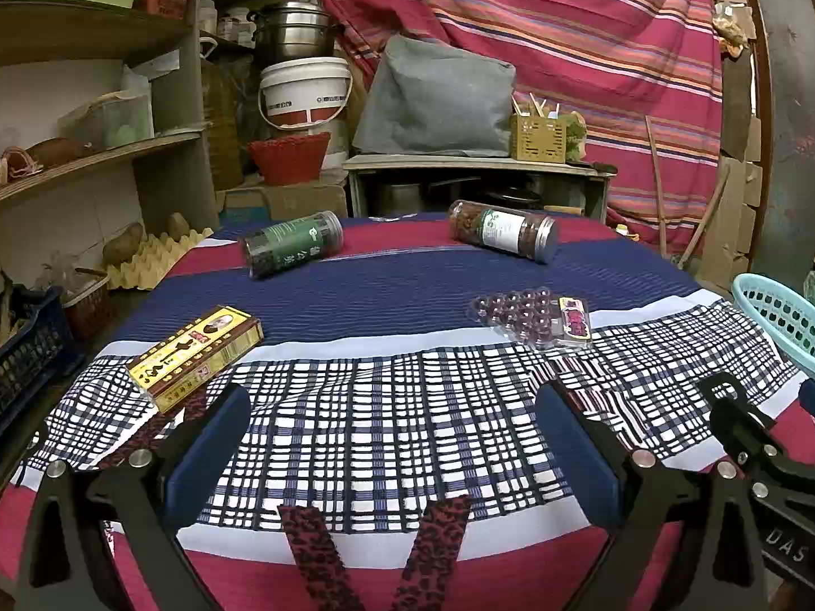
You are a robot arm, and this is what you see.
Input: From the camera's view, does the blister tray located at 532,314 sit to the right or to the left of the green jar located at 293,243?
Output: right
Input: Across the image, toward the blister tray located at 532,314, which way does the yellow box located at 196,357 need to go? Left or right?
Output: right
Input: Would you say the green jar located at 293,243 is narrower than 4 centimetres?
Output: no
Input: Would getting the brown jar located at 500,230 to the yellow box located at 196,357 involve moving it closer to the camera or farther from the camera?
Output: closer
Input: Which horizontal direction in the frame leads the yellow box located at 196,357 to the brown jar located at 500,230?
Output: right
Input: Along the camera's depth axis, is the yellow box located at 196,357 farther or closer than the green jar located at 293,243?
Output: closer
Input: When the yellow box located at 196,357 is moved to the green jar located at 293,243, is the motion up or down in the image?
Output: up
